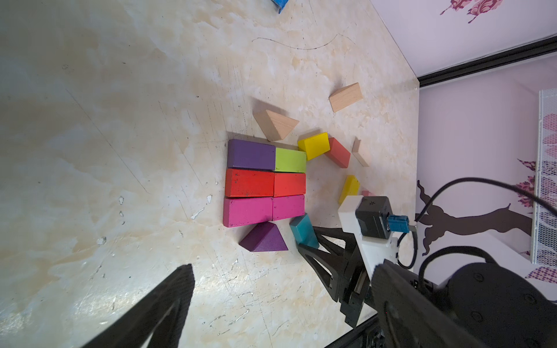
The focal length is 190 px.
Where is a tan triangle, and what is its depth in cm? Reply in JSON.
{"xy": [276, 125], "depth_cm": 23.8}
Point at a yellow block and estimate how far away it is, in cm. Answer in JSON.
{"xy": [313, 146], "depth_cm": 30.6}
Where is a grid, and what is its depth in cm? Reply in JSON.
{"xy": [265, 182], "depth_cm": 24.4}
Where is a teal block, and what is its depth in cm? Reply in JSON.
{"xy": [303, 230], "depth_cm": 28.8}
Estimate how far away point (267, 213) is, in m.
0.25
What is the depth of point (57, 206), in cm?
14.0
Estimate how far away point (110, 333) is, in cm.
5.8
